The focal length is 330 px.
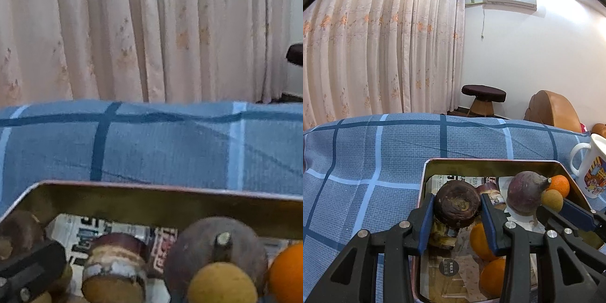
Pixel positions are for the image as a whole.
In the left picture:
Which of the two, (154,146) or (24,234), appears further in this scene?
(154,146)

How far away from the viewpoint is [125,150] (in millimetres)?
249

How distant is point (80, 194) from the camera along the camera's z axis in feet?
0.68

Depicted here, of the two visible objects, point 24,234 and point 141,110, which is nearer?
point 24,234

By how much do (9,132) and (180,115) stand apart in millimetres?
163

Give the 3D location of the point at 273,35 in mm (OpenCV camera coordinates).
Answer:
(791, -845, 2091)

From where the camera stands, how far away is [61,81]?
4.036ft

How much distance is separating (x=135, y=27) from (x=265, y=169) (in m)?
1.29

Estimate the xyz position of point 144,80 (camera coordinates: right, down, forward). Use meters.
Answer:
(-0.041, -0.326, 1.486)

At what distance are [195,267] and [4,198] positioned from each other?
20.9 cm

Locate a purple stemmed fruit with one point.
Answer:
(220,252)

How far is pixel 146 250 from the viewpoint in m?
0.17

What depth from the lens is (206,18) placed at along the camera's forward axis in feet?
5.49

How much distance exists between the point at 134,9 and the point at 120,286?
1366 millimetres

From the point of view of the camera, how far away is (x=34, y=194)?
0.21 metres

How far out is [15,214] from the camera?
0.15 meters

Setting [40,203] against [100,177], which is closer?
[40,203]

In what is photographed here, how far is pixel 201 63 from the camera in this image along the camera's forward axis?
1748 mm

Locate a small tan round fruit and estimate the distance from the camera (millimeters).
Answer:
(223, 297), 101 millimeters
